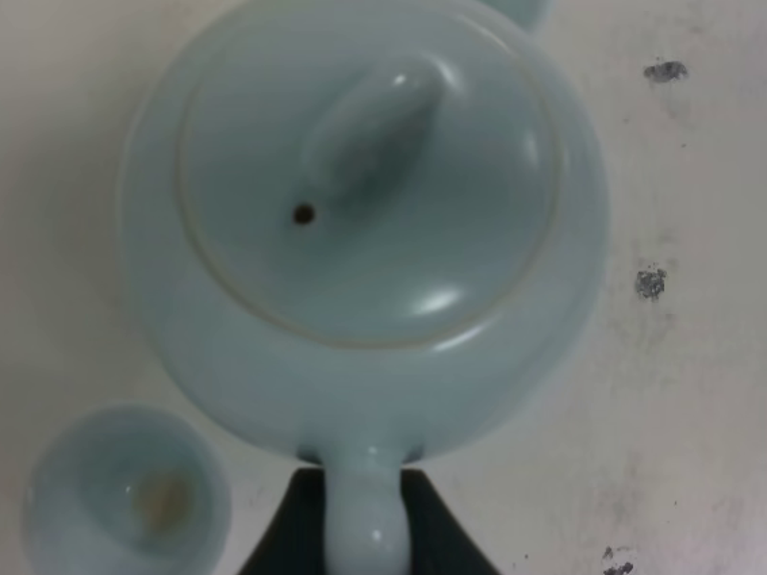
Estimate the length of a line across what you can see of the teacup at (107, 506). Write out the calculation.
Physical size: about 5.8 cm
Endpoints: (26, 498), (229, 519)
Size in pixels = sqrt((229 - 26)^2 + (519 - 498)^2) = 204 px
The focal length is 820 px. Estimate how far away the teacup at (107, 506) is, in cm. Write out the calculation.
Depth = focal length * physical size / size in pixels = 820 * 5.8 / 204 = 23.3 cm
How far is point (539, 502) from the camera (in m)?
0.255
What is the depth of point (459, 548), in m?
0.096
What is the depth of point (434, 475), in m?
0.258
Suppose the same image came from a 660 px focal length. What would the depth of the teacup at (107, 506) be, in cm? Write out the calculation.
Depth = focal length * physical size / size in pixels = 660 * 5.8 / 204 = 18.8 cm
